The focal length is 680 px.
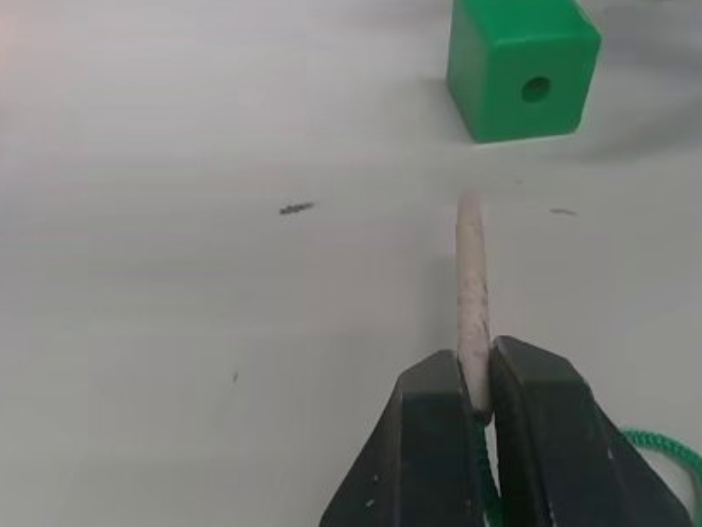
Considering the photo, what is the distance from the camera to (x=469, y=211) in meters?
0.143

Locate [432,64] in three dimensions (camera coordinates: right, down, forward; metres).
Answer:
(0.023, -0.056, 0.194)

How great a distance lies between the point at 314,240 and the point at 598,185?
69 mm

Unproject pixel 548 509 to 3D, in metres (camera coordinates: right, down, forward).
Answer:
(0.019, 0.023, 0.061)

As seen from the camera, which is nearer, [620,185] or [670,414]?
[670,414]

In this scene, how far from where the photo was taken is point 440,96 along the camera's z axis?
184mm

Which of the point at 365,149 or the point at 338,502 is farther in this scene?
the point at 365,149

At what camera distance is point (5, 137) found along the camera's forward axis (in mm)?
179

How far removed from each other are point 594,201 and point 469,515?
11.1cm

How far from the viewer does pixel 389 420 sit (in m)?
0.075

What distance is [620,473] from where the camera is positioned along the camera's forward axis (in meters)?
0.064

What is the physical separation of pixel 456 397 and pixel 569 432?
1.4 centimetres

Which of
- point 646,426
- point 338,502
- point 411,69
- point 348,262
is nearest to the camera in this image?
point 338,502

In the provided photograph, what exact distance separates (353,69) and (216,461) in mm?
120

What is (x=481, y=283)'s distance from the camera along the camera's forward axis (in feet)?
0.370

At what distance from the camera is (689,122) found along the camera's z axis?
174 millimetres

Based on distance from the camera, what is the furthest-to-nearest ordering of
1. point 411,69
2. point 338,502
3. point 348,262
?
point 411,69, point 348,262, point 338,502

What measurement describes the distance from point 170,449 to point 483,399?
5.8 cm

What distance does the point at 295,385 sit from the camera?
12.3 cm

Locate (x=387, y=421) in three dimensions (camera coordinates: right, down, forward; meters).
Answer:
(0.004, 0.018, 0.075)

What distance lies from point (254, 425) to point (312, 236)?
0.047 meters

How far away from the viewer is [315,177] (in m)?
0.164

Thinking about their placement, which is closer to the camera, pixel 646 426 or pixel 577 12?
pixel 646 426
